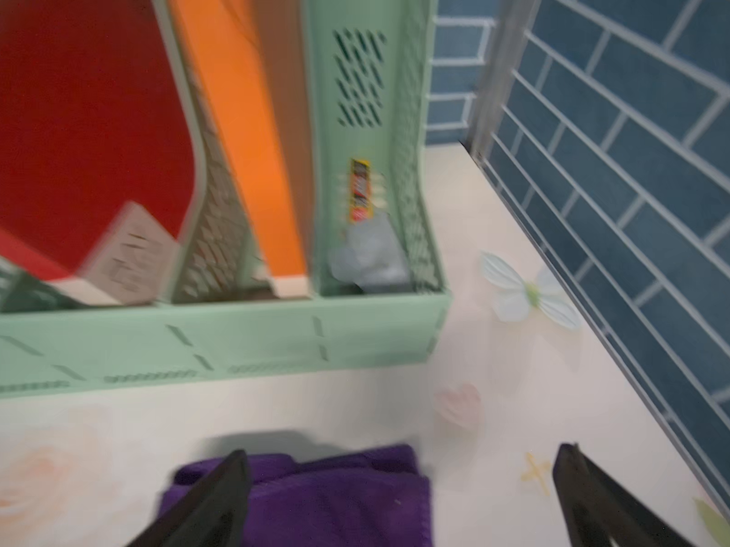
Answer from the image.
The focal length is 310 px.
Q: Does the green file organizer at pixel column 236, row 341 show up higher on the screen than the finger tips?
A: yes
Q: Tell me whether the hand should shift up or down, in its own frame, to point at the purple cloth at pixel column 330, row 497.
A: down
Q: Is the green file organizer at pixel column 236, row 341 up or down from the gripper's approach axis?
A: down
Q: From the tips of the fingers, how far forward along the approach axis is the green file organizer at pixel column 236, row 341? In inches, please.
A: 3.8 inches
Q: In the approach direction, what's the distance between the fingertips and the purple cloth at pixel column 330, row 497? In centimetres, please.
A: 5.1 centimetres
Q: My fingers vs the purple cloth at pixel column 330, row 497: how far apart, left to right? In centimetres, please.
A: 3.9 centimetres to the left
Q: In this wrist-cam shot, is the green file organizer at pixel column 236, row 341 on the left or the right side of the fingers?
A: left
